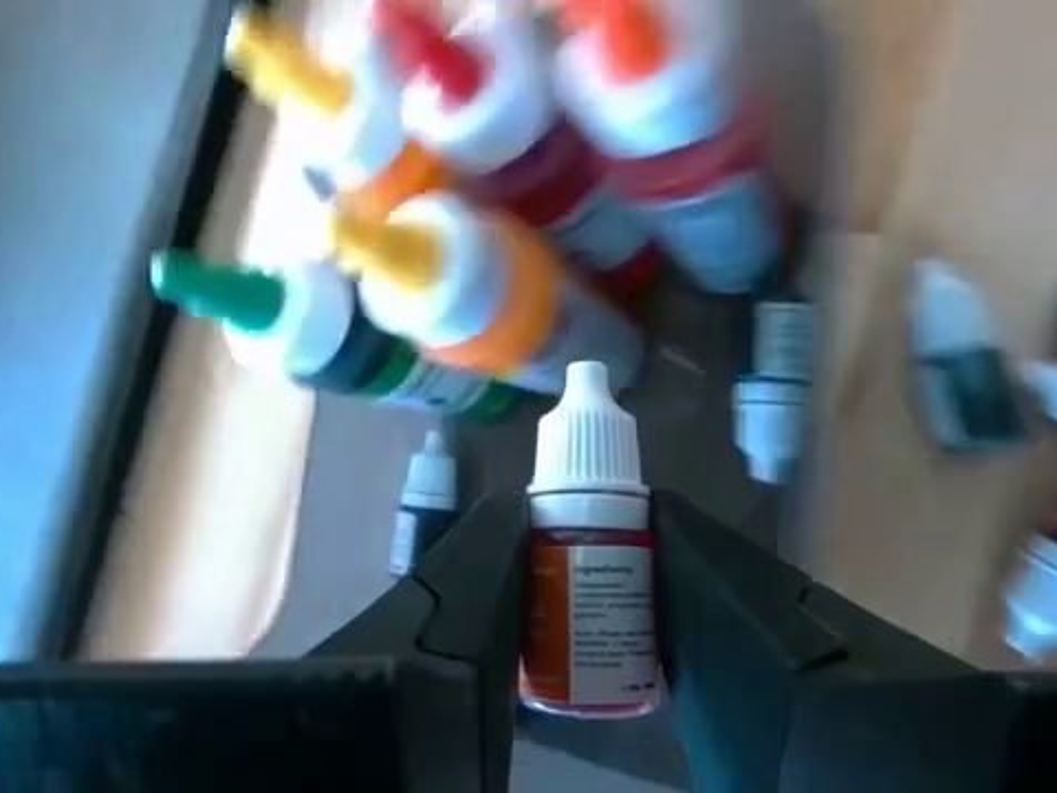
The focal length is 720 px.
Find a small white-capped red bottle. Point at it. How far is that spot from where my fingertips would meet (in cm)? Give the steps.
Where the fingertips would meet: at (601, 527), depth ≈ 11.0 cm
Small white-capped red bottle: at (589, 578), depth ≈ 9.1 cm
Forward = object depth - fingertip depth = 9.1 - 11.0 = -1.9 cm
Right of the fingertips ≈ -0.3 cm
Down from the fingertips ≈ 0.3 cm
Straight-line distance = √(forward² + right² + down²) = √((-1.9)² + (-0.3)² + 0.3²) = 1.9 cm
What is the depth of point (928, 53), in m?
0.191
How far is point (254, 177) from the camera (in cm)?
31.7
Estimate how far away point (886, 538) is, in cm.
18.2
